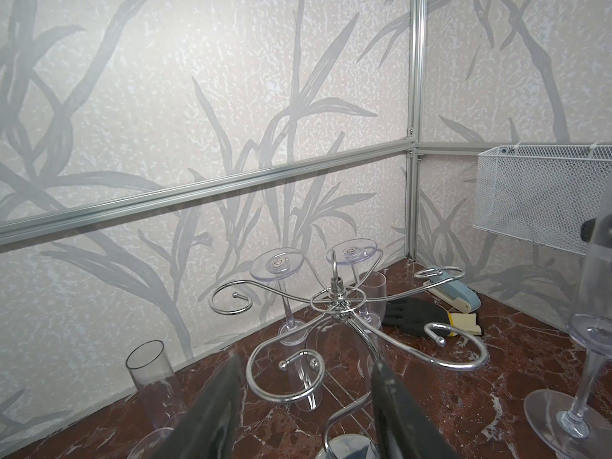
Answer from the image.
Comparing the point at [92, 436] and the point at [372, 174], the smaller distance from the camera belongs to the point at [92, 436].
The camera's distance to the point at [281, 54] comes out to 60.3 cm.
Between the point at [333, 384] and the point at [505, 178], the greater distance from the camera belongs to the point at [505, 178].
